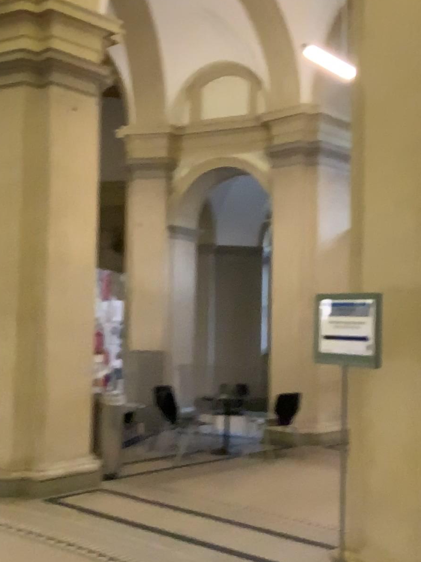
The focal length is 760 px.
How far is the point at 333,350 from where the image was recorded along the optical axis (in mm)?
4136

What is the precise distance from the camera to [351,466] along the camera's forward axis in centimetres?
468

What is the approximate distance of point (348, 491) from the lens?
468 centimetres

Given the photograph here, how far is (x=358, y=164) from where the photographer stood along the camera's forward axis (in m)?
4.73

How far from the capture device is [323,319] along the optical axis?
166 inches

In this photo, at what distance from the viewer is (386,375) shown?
441 centimetres
